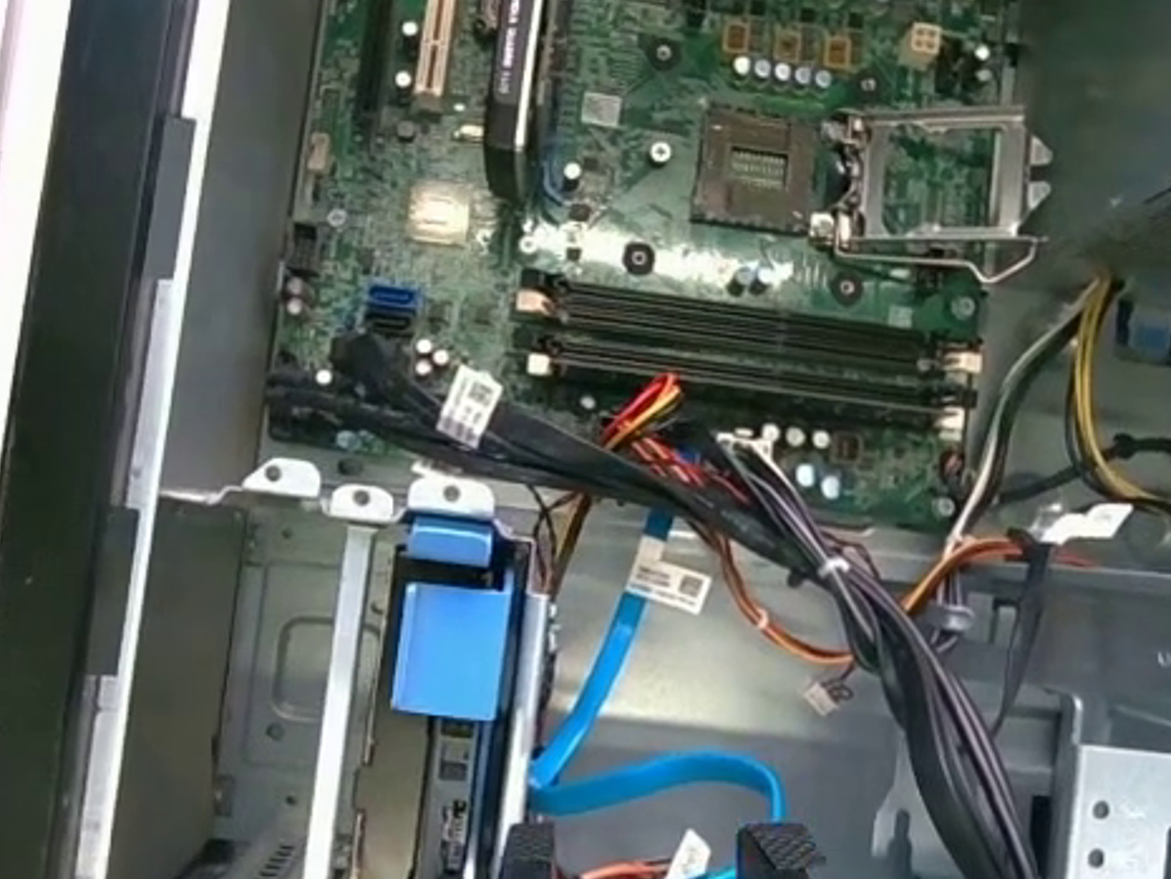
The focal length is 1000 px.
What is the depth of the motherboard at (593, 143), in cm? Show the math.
Real size ≈ 24.6 cm
Edge pixels: (312, 100), (1023, 211)
Size in the image = √((1023 - 312)² + (211 - 100)²) = 720 px
Depth = focal length · real size / size in the image = 1000 · 24.6 / 720 = 34.2 cm
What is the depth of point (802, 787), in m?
0.36
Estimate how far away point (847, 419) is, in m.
0.35
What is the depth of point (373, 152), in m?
0.34
